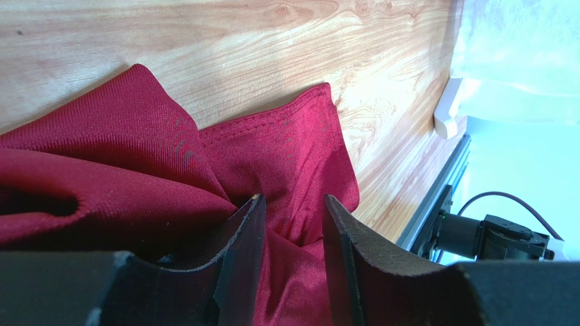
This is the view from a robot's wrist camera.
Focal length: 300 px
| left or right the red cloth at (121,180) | left |
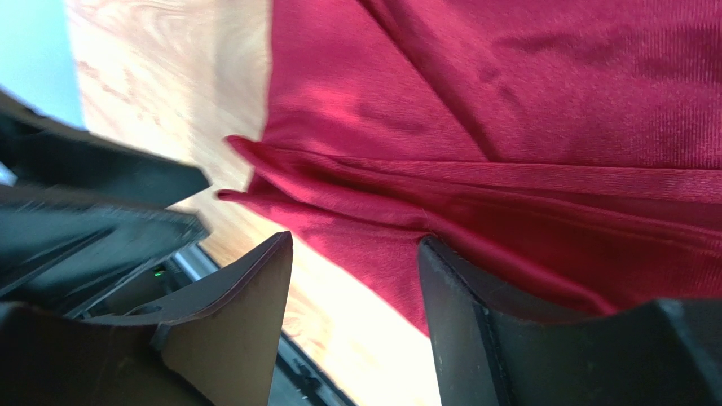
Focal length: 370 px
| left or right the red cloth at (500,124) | right |
